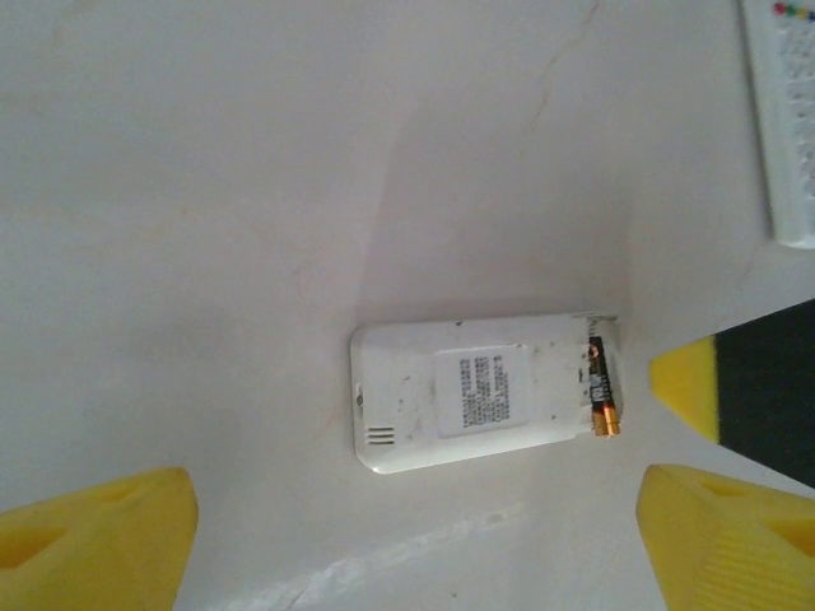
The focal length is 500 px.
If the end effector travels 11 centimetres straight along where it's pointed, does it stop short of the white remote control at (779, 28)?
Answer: yes
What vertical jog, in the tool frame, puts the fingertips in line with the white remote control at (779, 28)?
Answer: 9.1 centimetres up
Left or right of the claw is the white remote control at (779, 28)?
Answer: right
